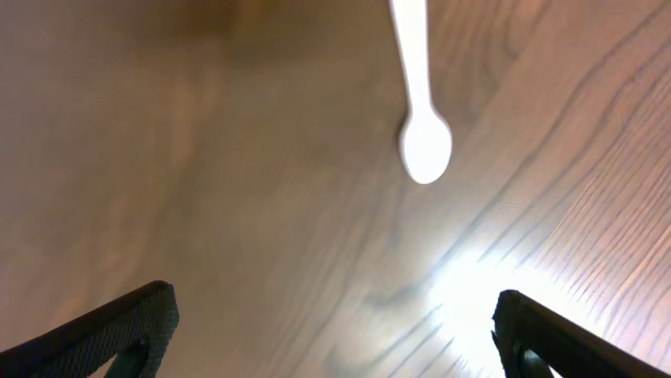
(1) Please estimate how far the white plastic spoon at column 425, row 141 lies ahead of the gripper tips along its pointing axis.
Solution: Roughly 0.172 m
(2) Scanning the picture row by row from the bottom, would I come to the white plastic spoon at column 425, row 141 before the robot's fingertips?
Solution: No
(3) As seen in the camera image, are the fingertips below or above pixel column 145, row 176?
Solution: Below
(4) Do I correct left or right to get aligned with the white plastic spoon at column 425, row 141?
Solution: Right
